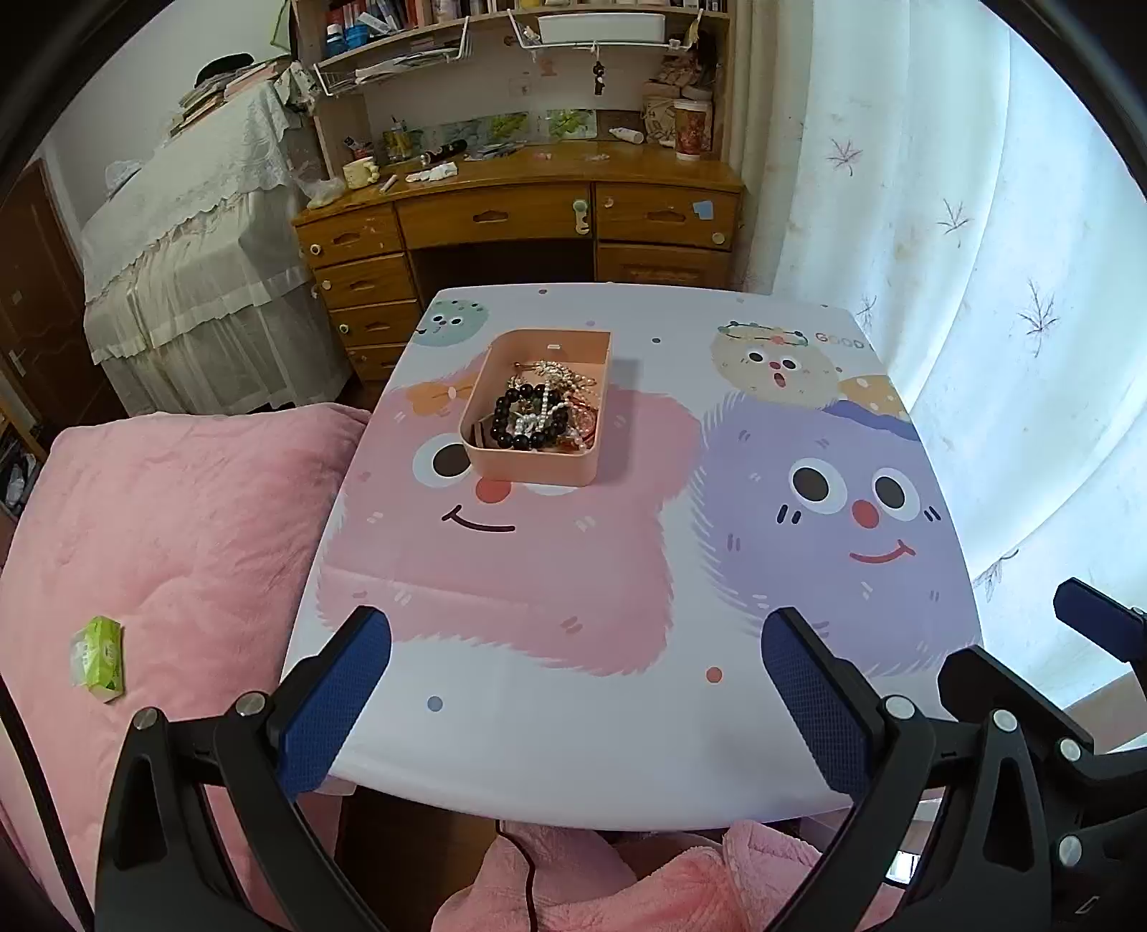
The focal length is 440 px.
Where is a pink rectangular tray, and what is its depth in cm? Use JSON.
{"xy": [535, 458], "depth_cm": 38.1}
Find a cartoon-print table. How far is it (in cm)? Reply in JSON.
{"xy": [645, 610], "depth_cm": 33.8}
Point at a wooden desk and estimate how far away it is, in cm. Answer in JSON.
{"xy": [517, 214], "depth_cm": 90.8}
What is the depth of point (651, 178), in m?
0.80
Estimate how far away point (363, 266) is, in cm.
103.4
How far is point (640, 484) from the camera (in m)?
0.41
